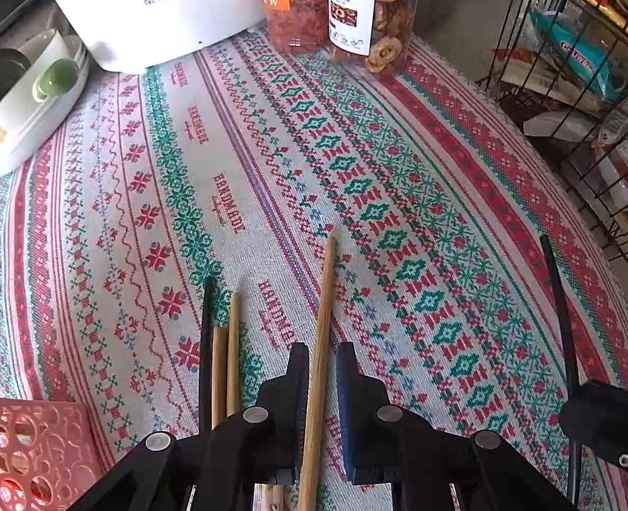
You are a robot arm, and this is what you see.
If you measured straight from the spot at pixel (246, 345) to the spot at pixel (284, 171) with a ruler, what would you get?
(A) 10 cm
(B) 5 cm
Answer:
A
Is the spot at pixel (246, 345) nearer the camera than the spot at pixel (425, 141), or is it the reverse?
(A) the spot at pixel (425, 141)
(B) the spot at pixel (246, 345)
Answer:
B
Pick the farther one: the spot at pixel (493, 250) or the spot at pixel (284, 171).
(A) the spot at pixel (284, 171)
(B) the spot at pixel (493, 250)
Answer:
A
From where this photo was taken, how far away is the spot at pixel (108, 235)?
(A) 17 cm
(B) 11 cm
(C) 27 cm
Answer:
A
